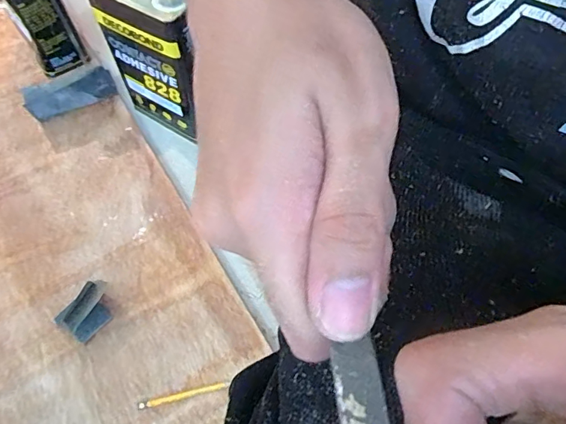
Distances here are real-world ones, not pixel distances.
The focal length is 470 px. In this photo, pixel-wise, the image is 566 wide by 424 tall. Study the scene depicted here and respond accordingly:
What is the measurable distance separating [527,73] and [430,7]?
0.055 meters

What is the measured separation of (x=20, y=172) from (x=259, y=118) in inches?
29.54

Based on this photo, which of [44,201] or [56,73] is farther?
[56,73]

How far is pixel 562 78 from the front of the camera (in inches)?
8.25

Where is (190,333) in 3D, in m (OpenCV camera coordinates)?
(-0.119, 0.157, 0.609)

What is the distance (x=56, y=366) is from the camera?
59.4 cm

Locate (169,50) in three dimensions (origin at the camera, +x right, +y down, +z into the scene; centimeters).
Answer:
(-14.8, -21.2, 61.6)

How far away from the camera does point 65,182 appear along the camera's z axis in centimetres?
73.6

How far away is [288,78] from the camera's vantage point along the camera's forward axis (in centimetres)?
12.4

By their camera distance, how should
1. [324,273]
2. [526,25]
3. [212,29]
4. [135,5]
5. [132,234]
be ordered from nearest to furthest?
[324,273] < [212,29] < [526,25] < [135,5] < [132,234]

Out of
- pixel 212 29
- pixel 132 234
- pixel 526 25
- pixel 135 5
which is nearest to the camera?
pixel 212 29

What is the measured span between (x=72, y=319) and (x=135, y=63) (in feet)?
1.227

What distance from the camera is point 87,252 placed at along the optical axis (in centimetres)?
66.9

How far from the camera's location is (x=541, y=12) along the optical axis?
0.195 m

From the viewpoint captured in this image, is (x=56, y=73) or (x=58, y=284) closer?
(x=58, y=284)

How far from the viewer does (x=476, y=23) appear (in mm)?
209

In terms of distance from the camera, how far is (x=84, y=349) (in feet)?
1.972

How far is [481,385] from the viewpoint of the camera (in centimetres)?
9.6

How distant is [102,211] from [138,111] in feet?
0.637

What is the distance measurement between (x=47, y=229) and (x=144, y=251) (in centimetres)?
15.4

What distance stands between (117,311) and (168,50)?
1.154 ft

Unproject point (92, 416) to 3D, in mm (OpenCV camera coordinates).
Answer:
(-227, 244, 563)

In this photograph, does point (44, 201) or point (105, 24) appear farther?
point (44, 201)
